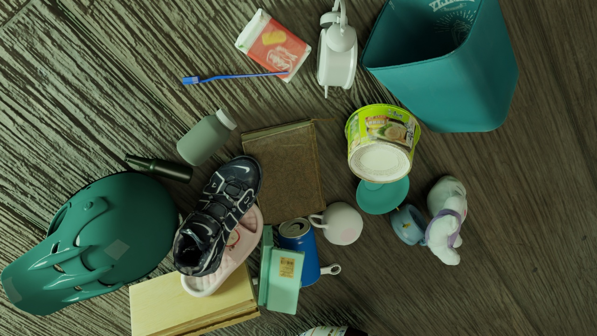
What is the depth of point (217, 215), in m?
0.710
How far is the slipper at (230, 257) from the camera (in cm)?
86.0
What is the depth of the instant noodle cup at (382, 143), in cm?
82.2
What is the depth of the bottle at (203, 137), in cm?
77.9
